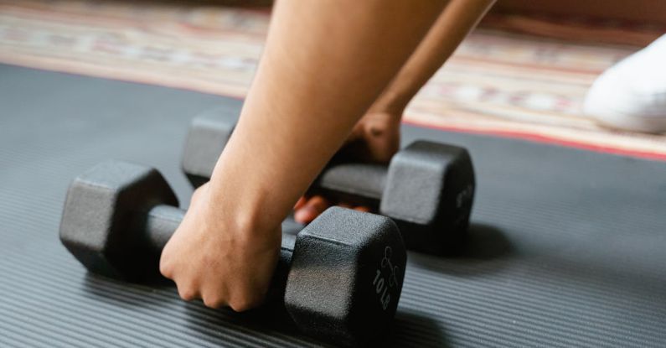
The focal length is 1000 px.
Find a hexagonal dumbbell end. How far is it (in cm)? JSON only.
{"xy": [115, 219], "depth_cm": 75.4}
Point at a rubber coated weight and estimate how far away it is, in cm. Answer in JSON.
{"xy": [384, 189], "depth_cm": 83.8}
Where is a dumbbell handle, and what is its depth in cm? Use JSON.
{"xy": [174, 216], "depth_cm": 76.3}
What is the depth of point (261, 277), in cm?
70.2
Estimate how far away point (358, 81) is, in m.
0.59
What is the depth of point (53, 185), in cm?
93.8
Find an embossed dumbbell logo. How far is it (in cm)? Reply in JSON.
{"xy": [381, 281], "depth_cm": 69.5}
